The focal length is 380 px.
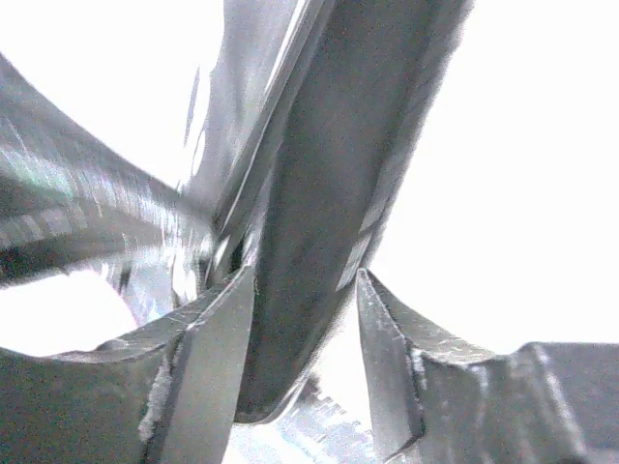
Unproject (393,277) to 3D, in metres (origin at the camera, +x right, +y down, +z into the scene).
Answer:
(0.040, 0.025, 0.201)

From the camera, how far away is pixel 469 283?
7.01 inches

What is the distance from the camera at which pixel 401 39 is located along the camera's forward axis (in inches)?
6.26

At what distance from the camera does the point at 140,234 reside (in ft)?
0.414

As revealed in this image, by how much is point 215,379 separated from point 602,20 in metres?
0.175

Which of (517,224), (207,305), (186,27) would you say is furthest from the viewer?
(186,27)

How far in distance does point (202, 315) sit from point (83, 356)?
34 mm

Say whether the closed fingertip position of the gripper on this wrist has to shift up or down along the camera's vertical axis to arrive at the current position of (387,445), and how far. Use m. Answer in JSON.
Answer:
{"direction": "down", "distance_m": 0.032}

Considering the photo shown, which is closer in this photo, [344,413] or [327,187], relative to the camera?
[327,187]

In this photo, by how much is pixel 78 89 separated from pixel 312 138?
32.4 cm

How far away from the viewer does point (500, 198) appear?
0.538 feet

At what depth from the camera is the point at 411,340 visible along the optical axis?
79mm

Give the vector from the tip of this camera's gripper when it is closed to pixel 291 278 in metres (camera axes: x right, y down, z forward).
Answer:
(-0.008, 0.008, 0.054)

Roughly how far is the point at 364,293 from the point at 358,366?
114 mm

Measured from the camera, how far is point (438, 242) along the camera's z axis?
184mm

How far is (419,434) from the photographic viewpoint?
0.065m

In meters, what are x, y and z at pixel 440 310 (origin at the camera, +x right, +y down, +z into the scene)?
(0.061, 0.040, 0.189)

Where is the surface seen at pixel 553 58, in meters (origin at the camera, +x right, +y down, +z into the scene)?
(0.091, -0.066, 0.144)

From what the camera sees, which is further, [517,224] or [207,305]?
[517,224]

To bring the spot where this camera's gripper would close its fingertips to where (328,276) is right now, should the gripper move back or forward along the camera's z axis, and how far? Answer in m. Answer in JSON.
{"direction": "forward", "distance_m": 0.050}

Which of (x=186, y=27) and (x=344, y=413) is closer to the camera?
(x=344, y=413)

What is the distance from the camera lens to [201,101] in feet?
0.864

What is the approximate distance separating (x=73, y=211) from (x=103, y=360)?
7.8 cm

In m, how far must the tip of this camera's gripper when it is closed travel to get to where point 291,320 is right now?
0.070

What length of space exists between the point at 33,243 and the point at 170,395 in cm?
9.0

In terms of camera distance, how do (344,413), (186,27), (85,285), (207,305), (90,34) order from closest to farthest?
(207,305), (344,413), (186,27), (90,34), (85,285)

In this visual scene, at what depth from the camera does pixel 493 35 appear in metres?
0.155
